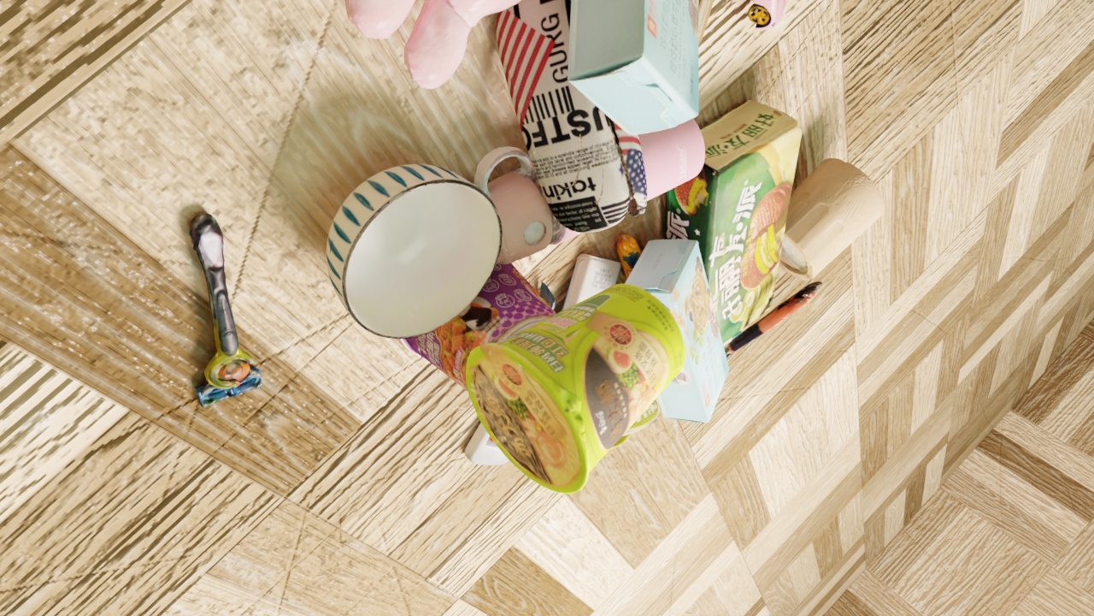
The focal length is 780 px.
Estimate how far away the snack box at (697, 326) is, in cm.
74.2
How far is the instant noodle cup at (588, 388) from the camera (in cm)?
53.1
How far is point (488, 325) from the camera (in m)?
0.55
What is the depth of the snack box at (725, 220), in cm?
77.1
